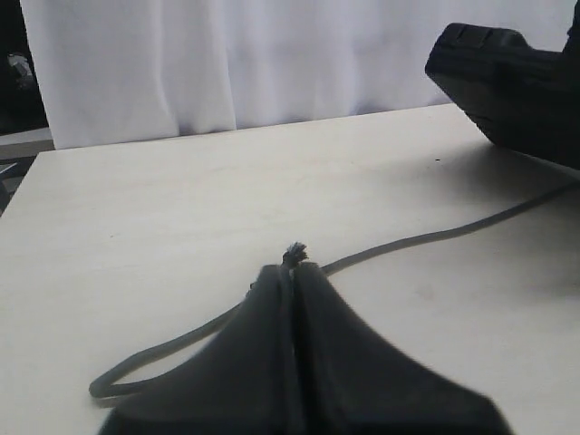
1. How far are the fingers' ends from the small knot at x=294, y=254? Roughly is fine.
Distance from the claw tips to the small knot at x=294, y=254 is estimated at 0.29m.
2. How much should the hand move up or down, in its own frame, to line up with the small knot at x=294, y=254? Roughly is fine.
The gripper's vertical error to the small knot at x=294, y=254, expressed in its own frame, is 0.12m down.
